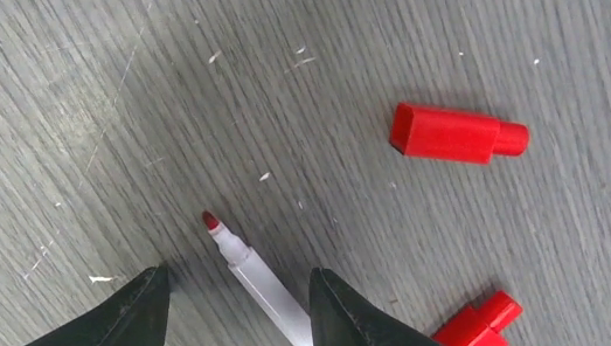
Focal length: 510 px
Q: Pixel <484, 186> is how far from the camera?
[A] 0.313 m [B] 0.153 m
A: B
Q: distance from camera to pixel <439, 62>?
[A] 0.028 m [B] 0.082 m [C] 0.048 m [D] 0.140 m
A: D
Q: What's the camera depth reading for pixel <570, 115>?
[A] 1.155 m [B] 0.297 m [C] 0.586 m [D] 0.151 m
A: D
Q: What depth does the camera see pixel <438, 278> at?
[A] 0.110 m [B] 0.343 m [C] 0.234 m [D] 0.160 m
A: D
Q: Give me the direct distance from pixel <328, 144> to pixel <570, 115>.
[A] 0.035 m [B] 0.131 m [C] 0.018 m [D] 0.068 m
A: D
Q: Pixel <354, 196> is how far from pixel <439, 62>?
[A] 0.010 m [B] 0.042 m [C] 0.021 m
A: B
